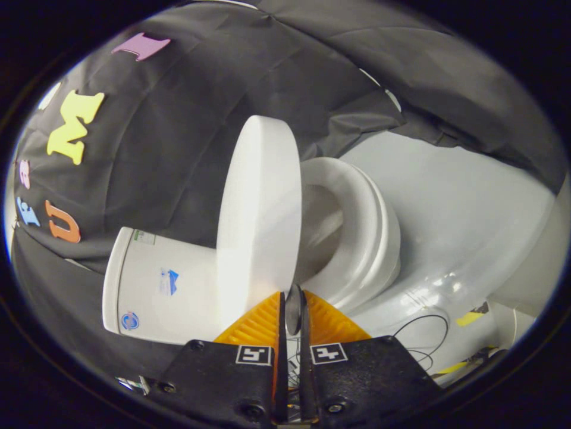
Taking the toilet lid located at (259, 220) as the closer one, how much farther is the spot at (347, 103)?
61.8 cm
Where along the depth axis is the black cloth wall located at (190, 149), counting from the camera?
77.9 cm
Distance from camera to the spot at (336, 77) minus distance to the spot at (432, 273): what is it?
17.8 cm
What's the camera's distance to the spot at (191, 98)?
59.6 cm
